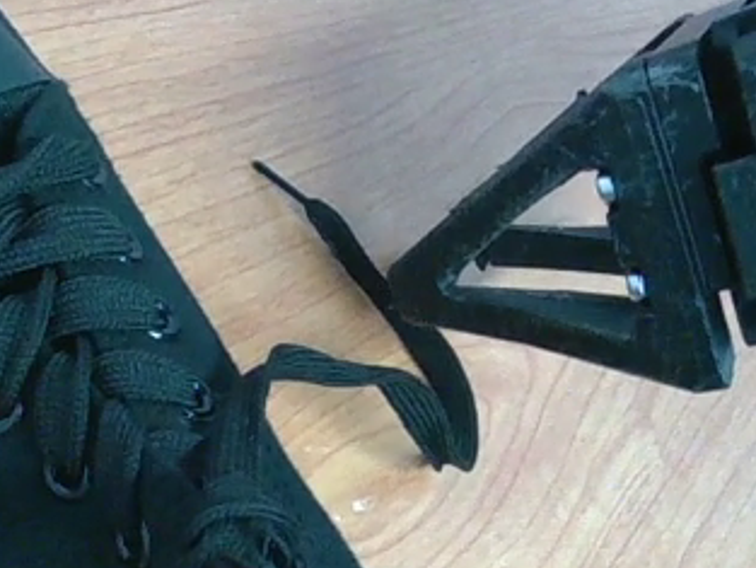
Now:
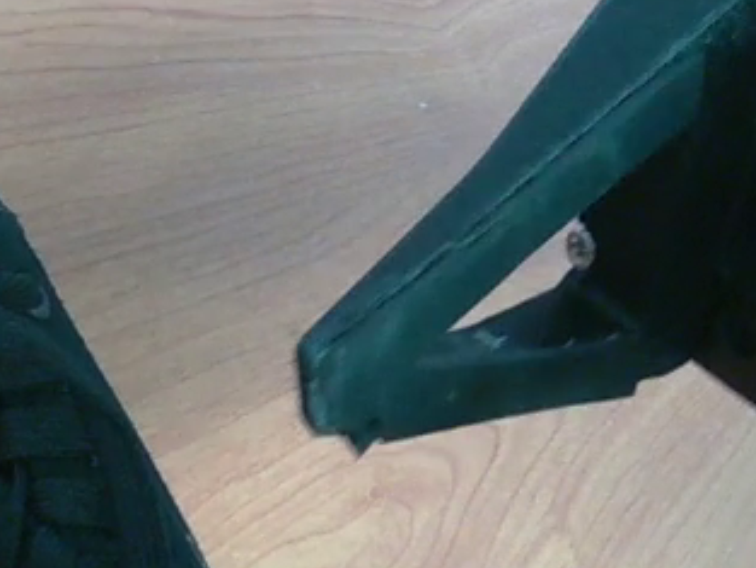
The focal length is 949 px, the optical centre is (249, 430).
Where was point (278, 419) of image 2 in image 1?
[348, 309]
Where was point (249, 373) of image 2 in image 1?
[315, 262]
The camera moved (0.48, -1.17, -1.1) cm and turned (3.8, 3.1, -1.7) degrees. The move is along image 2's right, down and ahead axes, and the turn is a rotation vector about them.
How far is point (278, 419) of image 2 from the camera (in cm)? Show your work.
In image 1: (348, 309)
Lens distortion: small
Corrected for the turn = (348, 309) rotated by (-3.8, -3.1, 1.7) degrees = (298, 375)
Parallax in y = 375 - 419 = -44 px
Pixels from centre = 375 - 430 = -55 px
Depth = (focal length · move down - pixels from centre · move ahead) / parallax = (949 · (-1.17) - (-55) · (-1.1)) / (-44) = (-1110.33 - 60.5) / (-44) = -1170.83 / (-44) = 26.6 cm
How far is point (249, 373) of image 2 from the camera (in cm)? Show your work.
In image 1: (315, 262)
Lens distortion: small
Corrected for the turn = (315, 262) rotated by (-3.8, -3.1, 1.7) degrees = (267, 328)
Parallax in y = 328 - 373 = -45 px
Pixels from centre = 328 - 430 = -102 px
Depth = (focal length · move down - pixels from centre · move ahead) / parallax = (949 · (-1.17) - (-102) · (-1.1)) / (-45) = (-1110.33 - 112.2) / (-45) = -1222.53 / (-45) = 27.2 cm
